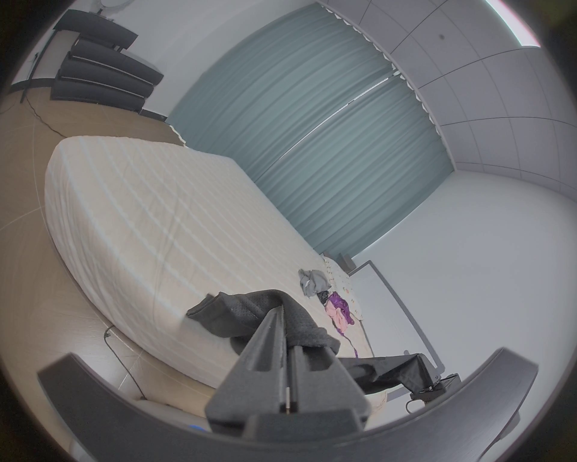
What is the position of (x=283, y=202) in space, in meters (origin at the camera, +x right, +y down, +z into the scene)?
(-0.052, -0.359, 1.934)

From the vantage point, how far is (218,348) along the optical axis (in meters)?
0.30

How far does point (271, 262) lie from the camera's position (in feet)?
2.55

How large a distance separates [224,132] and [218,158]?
2.575 feet

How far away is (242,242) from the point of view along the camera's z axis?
68.2 cm

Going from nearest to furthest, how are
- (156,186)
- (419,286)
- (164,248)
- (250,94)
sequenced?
(164,248)
(156,186)
(419,286)
(250,94)

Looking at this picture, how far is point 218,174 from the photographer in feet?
3.12

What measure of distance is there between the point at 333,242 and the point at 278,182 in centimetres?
108.5

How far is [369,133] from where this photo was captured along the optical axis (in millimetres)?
1575

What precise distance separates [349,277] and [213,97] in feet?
9.41

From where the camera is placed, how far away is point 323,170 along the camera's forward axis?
1.77 meters

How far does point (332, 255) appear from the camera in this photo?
85.78 inches

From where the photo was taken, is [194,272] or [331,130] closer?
[194,272]

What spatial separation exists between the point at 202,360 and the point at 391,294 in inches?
62.57

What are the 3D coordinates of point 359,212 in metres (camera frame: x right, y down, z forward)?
(0.940, -0.251, 1.938)

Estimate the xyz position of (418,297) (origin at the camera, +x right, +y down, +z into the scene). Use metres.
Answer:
(1.142, 0.582, 1.045)

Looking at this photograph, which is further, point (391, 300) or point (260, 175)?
point (260, 175)

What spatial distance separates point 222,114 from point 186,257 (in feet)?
6.46

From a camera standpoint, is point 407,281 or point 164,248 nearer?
point 164,248

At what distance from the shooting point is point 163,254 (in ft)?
1.09

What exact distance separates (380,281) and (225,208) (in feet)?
5.38

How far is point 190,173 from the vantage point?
666 mm

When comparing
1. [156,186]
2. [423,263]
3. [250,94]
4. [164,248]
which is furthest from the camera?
[250,94]
